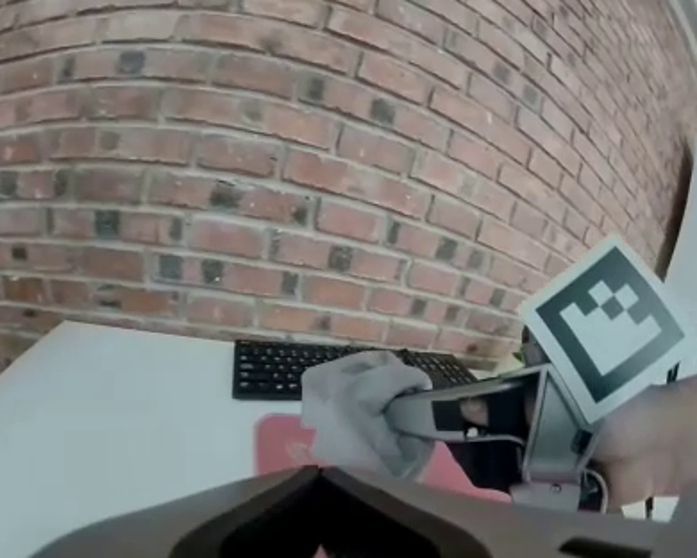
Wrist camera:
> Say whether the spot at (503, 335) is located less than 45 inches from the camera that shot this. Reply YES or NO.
YES
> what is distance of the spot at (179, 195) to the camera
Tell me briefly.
That's 13.3 inches.
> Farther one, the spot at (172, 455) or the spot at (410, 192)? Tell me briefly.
The spot at (410, 192) is more distant.
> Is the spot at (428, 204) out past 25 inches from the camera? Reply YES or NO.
NO
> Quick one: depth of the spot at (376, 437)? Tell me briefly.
Looks like 7.1 inches.
